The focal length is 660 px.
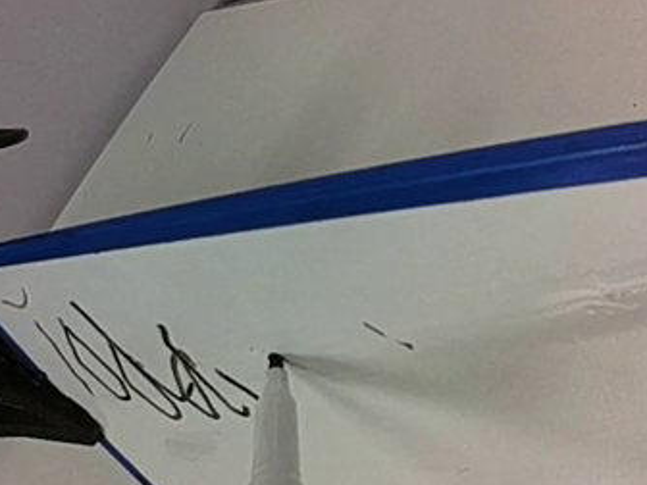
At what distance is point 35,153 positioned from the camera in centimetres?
71.0

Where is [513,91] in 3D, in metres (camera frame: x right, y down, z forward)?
(0.125, -0.099, 0.418)

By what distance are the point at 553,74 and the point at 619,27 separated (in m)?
0.057

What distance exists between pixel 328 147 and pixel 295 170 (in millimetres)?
31

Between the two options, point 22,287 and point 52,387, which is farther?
point 52,387

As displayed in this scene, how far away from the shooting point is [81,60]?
73.0 cm

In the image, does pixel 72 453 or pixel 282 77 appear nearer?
pixel 72 453

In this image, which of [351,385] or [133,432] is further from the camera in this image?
[133,432]

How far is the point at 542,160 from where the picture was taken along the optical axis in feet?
0.266

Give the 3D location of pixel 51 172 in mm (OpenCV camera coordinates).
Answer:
(-318, -83, 728)

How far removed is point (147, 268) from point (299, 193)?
49 millimetres

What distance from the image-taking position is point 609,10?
40.7cm

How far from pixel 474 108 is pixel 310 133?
0.145m

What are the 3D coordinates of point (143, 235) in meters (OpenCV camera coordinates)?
(-0.037, -0.001, 0.131)

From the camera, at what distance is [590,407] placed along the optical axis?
11.1cm

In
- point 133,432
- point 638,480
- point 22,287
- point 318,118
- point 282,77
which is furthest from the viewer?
point 282,77

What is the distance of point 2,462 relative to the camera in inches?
20.31

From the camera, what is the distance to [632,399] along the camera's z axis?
10.6cm

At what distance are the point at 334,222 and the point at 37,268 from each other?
97mm

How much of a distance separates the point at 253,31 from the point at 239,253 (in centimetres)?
61.9

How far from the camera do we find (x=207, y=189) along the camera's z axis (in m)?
0.565

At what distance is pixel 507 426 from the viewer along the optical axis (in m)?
0.125

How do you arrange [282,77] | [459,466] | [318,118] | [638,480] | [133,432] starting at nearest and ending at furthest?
1. [638,480]
2. [459,466]
3. [133,432]
4. [318,118]
5. [282,77]
